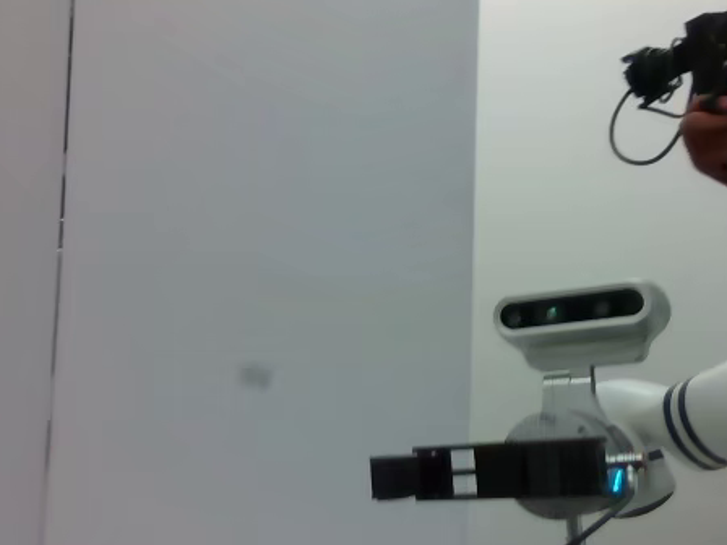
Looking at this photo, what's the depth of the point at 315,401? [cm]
Its depth is about 94.8 centimeters.

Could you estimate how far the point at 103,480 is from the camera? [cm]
About 95.1 centimeters from the camera.

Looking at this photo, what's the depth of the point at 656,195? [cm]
Maybe 267.2 centimeters.

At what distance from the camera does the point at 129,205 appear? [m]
Approximately 0.981 meters.

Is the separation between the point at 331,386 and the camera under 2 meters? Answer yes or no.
yes

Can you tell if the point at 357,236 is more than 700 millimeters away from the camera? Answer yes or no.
yes

